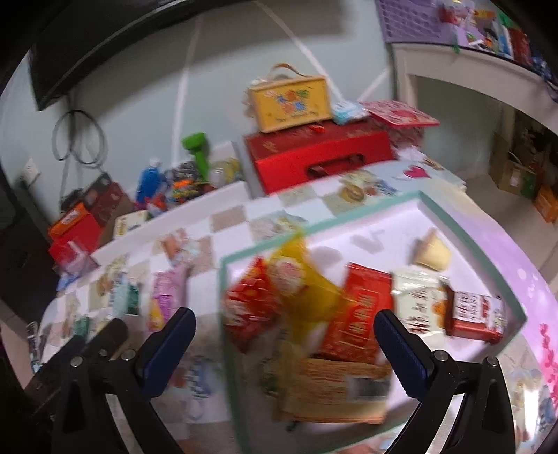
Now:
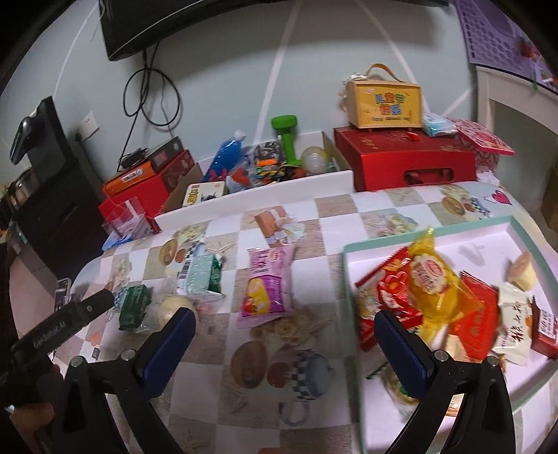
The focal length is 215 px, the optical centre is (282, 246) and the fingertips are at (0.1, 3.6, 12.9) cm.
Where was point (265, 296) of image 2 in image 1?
[160, 313]
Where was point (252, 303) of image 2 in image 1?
[153, 320]
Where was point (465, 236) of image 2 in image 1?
[358, 224]
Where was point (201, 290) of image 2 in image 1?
[122, 314]
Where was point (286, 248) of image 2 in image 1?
[179, 267]
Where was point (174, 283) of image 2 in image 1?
[106, 311]
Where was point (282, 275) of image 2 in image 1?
[173, 293]
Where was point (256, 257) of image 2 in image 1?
[155, 280]
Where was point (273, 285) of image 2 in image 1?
[165, 303]
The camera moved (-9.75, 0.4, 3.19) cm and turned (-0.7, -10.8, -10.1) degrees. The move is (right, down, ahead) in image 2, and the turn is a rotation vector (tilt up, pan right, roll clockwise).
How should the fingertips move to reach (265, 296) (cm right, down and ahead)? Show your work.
In image 1: (160, 313)
Lens distortion: too large to triangulate
Estimated depth: about 20.8 cm
Right of the camera = (x - centre x) * depth / focal length = (265 - 282) * 20.8 / 215 = -1.6 cm
Down from the camera = (y - centre y) * depth / focal length = (296 - 246) * 20.8 / 215 = 4.8 cm
Offset = (right, down, depth) - fingertips = (-1.6, 4.8, 20.8) - (0.1, 3.6, 12.9) = (-1.7, 1.2, 7.9) cm
Between the fingers? no
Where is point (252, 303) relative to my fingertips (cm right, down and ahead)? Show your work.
In image 1: (153, 320)
Lens distortion: too large to triangulate
Estimated depth: about 21.1 cm
Right of the camera: about -3.1 cm
Down from the camera: about 5.7 cm
Offset = (right, down, depth) - fingertips = (-3.1, 5.7, 21.1) - (0.1, 3.6, 12.9) = (-3.2, 2.1, 8.2) cm
Between the fingers? no
